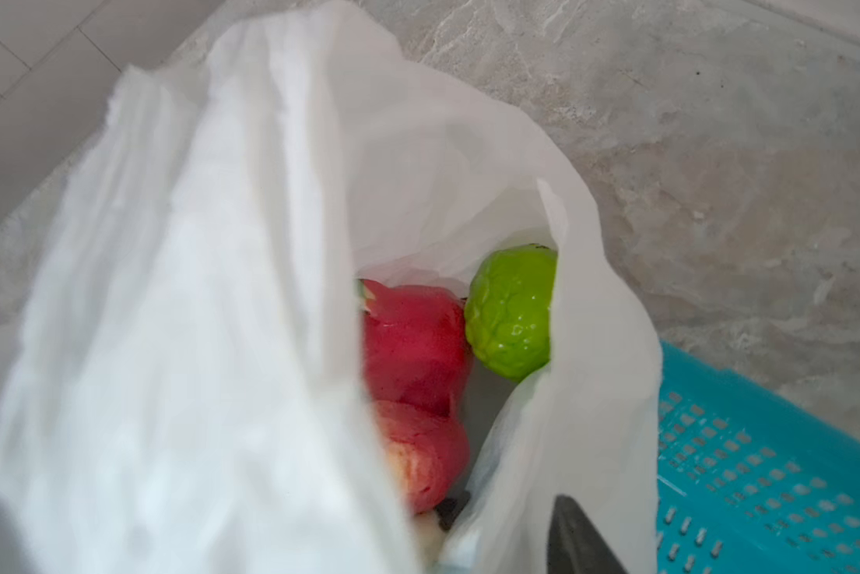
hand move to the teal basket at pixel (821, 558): 20 cm to the right, 17 cm down, 10 cm forward
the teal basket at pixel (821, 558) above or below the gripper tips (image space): below
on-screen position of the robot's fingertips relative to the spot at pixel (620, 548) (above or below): above
